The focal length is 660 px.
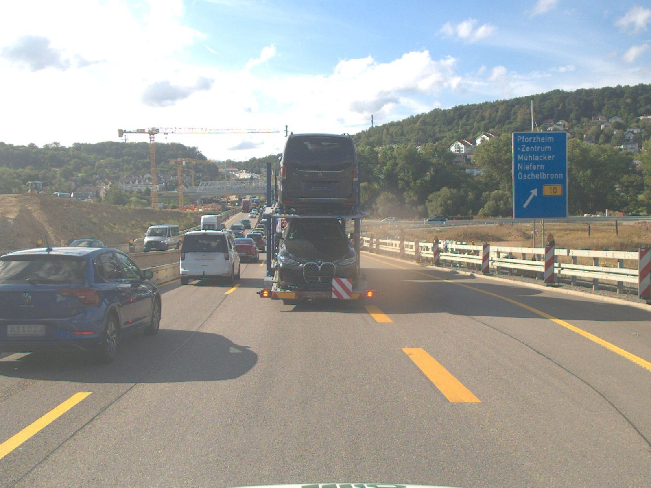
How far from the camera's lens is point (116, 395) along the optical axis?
6.55 metres

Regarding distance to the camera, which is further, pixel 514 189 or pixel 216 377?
pixel 514 189

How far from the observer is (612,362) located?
8.34 meters

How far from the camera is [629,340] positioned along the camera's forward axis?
10020 mm

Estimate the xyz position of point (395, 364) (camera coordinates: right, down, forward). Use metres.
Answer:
(0.88, 1.45, 8.32)

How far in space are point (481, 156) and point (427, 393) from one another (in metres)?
18.6

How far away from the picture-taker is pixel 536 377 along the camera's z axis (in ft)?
24.2

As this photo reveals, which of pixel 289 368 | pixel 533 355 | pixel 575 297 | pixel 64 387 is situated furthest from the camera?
pixel 575 297

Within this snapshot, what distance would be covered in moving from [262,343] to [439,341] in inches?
105

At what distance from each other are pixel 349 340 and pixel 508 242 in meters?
17.2

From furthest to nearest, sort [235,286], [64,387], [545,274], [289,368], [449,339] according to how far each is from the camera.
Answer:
[235,286] → [545,274] → [449,339] → [289,368] → [64,387]

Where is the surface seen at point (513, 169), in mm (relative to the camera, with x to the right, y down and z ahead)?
(6722, -2536, 23515)

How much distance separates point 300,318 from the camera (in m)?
13.2

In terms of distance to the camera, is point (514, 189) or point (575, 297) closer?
point (575, 297)

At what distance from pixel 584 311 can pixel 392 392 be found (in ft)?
28.2

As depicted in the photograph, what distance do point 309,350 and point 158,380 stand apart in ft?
7.85

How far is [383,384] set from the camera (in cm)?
707

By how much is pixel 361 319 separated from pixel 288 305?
2830 millimetres

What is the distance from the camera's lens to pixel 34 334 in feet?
24.5

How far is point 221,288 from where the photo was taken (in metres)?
21.3

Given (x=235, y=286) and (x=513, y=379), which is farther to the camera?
(x=235, y=286)

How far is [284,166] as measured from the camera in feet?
48.4

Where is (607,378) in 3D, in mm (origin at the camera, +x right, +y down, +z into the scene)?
(3145, 1432, 7359)
